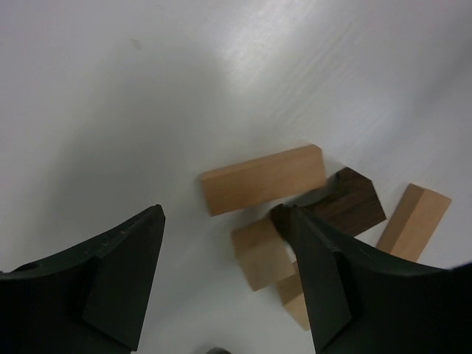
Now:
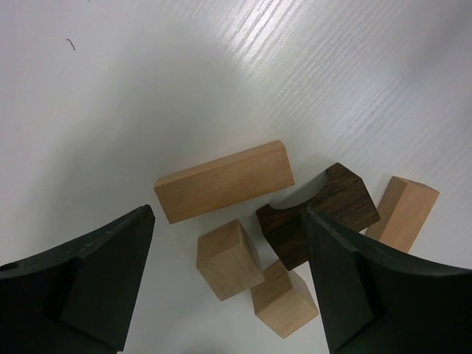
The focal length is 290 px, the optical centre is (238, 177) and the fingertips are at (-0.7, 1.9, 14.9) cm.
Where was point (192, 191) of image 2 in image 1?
[237, 185]
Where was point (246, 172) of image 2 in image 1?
[287, 170]
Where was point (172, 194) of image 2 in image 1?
[217, 187]
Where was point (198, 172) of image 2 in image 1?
[245, 168]
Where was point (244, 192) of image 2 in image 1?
[283, 189]
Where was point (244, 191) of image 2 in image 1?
[283, 188]
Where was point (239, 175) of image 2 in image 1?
[280, 173]
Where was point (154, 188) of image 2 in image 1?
[199, 181]
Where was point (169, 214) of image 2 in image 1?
[213, 207]
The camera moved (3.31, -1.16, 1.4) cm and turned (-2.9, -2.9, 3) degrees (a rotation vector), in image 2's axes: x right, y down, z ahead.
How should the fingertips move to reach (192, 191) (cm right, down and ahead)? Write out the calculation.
Same point in image 1: (237, 185)
Lens distortion: small
With the camera's turn undone = (237, 185) rotated by (2.9, 2.9, -3) degrees = (252, 170)
Parallax in x = 252 − 192 = 60 px
Pixels from centre = 252 − 238 = 14 px
Depth = (focal length × move right − pixels from centre × move ahead) / parallax = (290 × 3.31 − 14 × 1.4) / 60 = (959.9 − 19.6) / 60 = 940.3 / 60 = 15.7 cm
Right of the camera = (x − centre x) × depth / focal length = (192 − 238) × 15.7 / 290 = -2.5 cm
Down from the camera = (y − centre y) × depth / focal length = (191 − 177) × 15.7 / 290 = 0.8 cm
From the fingertips = (right, down, depth) − fingertips = (-2.5, 0.8, 15.7) − (-0.7, 1.9, 14.9) = (-1.8, -1.1, 0.8) cm
Would the fingertips close on that exact spot? maybe
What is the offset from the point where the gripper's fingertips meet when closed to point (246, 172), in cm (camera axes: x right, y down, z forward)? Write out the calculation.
Same point in image 1: (287, 170)
Lens distortion: small
With the camera's turn undone = (287, 170) rotated by (2.9, 2.9, -3) degrees = (302, 152)
Parallax in x = 302 − 246 = 56 px
Pixels from centre = 302 − 238 = 64 px
Depth = (focal length × move right − pixels from centre × move ahead) / parallax = (290 × 3.31 − 64 × 1.4) / 56 = (959.9 − 89.6) / 56 = 870.3 / 56 = 15.5 cm
Right of the camera = (x − centre x) × depth / focal length = (246 − 238) × 15.5 / 290 = 0.4 cm
Down from the camera = (y − centre y) × depth / focal length = (172 − 177) × 15.5 / 290 = -0.3 cm
From the fingertips = (right, down, depth) − fingertips = (0.4, -0.3, 15.5) − (-0.7, 1.9, 14.9) = (1.1, -2.2, 0.6) cm
Would the fingertips close on that exact spot? no
